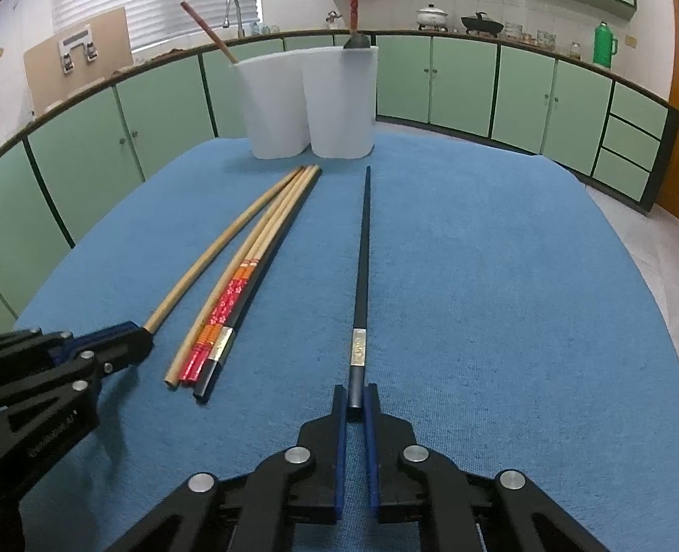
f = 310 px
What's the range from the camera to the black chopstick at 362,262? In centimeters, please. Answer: 18.2 cm from the camera.
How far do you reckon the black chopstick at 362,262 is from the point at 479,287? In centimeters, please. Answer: 6.9 cm
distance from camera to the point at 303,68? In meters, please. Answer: 0.252 m.
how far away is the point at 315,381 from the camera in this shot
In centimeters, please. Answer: Somewhere near 13.1 cm.
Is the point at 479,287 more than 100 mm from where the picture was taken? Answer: Yes
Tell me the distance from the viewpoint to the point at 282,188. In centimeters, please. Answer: Roughly 27.2 cm.
